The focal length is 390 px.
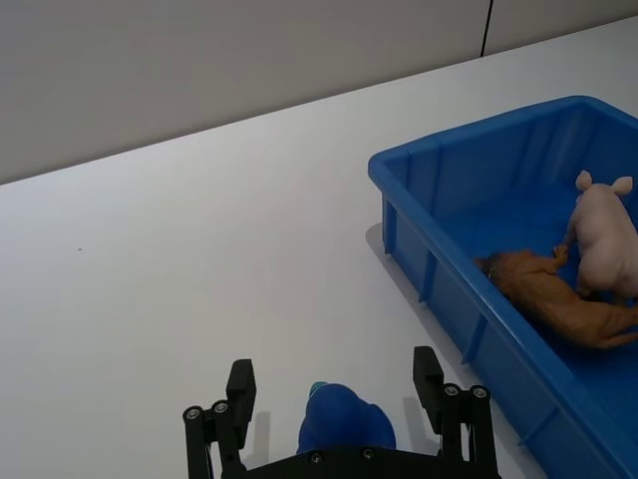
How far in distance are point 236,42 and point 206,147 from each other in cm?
10.9

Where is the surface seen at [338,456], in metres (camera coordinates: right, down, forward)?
(0.006, 0.071, 0.124)

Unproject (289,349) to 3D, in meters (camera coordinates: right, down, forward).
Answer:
(-0.019, 0.070, 0.239)

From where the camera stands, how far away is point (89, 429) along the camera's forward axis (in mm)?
211

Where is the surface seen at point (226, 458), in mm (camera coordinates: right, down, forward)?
(-34, 82, 143)

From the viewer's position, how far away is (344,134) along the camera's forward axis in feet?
1.30

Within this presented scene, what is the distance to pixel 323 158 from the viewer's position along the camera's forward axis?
0.37m

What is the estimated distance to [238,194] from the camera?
33.9cm

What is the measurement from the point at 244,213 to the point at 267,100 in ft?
0.58

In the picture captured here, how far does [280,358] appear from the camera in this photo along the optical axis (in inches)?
9.28

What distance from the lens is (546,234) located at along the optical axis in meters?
0.28

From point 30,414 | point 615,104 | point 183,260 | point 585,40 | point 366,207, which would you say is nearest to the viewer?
point 30,414

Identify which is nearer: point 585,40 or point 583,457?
point 583,457

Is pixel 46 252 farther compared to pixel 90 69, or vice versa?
pixel 90 69

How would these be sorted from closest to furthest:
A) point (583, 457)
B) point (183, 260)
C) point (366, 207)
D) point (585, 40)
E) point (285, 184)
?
point (583, 457) → point (183, 260) → point (366, 207) → point (285, 184) → point (585, 40)

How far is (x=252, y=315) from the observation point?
0.26 metres

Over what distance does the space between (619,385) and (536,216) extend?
0.422 feet

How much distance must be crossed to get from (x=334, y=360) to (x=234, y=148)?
0.24 m

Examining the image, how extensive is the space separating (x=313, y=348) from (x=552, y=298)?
5.39 inches

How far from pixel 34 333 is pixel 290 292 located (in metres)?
0.17

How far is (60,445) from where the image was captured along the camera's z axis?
0.677ft

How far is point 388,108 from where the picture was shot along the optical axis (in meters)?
0.43

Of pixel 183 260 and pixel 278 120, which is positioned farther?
pixel 278 120
